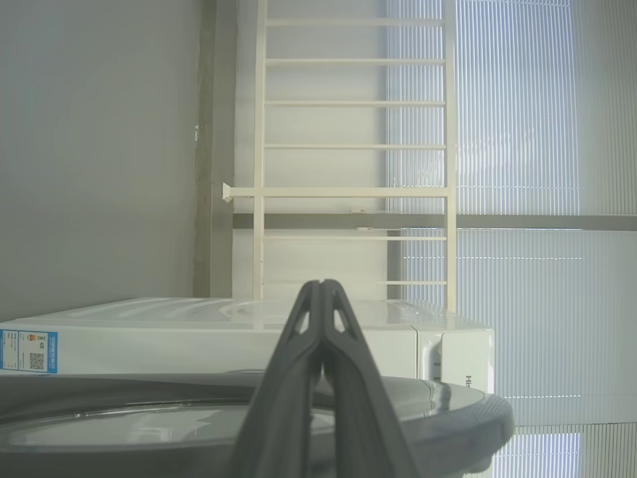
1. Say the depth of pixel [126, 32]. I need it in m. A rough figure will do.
0.76 metres.
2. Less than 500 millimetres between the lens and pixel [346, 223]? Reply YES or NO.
NO.
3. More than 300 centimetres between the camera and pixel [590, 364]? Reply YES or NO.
NO.
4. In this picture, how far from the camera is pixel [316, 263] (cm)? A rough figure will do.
113 centimetres.
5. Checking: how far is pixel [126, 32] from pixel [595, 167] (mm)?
1546 millimetres.
